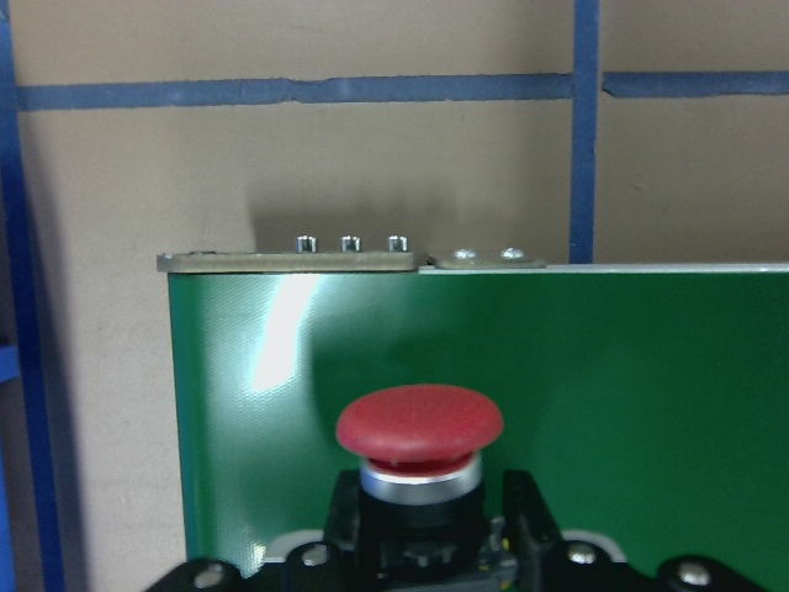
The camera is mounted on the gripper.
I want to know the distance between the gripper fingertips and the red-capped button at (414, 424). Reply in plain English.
From the end effector fingertips to the red-capped button at (414, 424) it is 1.2 inches.
